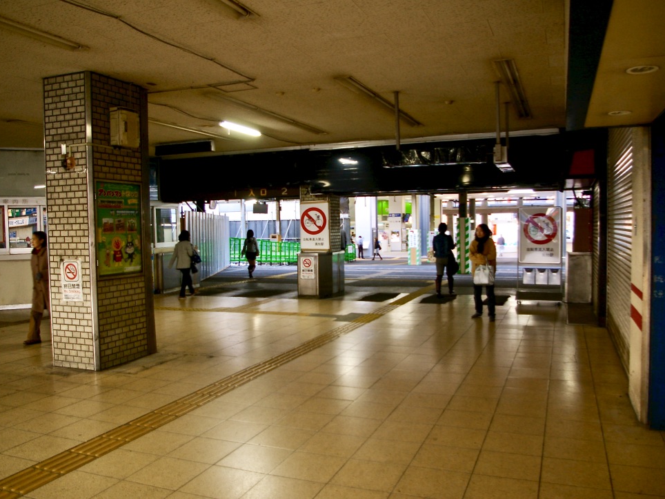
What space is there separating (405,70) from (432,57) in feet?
1.75

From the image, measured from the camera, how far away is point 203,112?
849 centimetres

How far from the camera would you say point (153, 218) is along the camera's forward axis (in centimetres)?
1370

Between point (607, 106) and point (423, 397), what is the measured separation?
117 inches

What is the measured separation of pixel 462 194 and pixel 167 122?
1016 centimetres

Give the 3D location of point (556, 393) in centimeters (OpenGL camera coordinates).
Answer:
(212, -137, -524)

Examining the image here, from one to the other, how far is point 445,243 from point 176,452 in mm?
8993

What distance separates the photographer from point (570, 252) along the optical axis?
9719mm

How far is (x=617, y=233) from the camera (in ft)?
22.9

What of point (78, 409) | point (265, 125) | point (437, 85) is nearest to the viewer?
point (78, 409)

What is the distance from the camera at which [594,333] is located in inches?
311

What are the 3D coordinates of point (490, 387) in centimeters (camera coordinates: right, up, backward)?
(156, -137, -547)

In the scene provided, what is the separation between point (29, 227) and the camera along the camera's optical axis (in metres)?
11.8

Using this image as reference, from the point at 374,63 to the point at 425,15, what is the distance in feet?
4.61

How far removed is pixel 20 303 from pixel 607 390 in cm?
1095

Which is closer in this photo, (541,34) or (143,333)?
(541,34)

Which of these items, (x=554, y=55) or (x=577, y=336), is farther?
(x=577, y=336)

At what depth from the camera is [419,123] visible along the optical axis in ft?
31.9

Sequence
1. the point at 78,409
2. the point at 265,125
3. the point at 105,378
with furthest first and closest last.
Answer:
the point at 265,125, the point at 105,378, the point at 78,409

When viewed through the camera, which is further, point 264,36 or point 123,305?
point 123,305

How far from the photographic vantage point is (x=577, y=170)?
8.80 m

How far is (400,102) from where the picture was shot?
26.7 ft

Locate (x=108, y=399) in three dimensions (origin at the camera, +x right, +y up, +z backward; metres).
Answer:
(-2.18, -1.45, -5.37)
